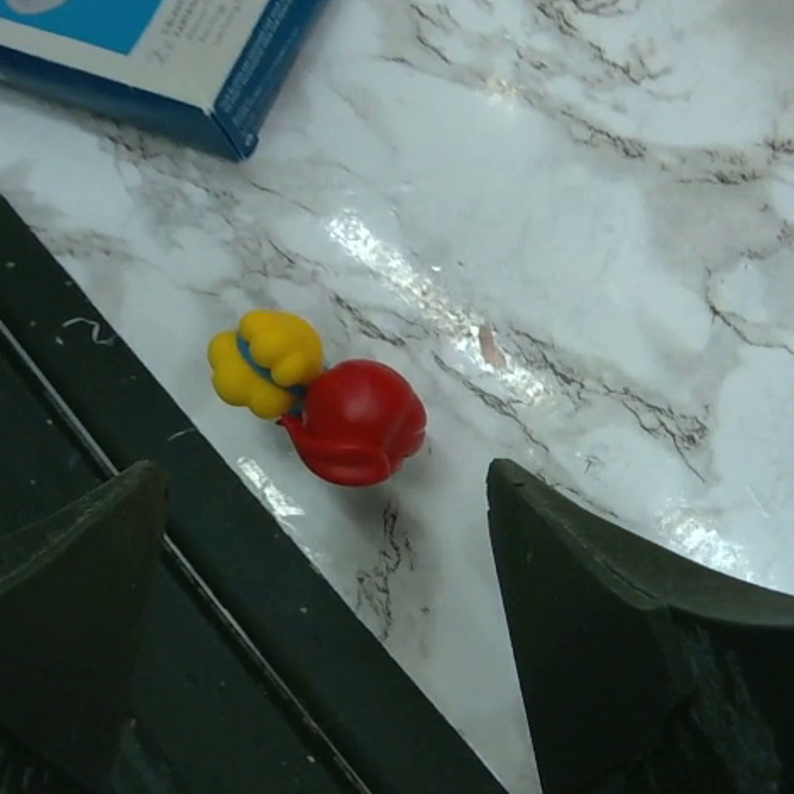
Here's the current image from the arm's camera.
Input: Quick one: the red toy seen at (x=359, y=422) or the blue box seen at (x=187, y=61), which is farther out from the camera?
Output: blue box
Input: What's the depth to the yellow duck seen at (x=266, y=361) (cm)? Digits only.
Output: 18
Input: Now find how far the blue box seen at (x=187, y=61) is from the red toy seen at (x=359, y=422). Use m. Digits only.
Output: 0.14
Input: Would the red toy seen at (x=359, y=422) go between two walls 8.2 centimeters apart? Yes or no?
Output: Yes.
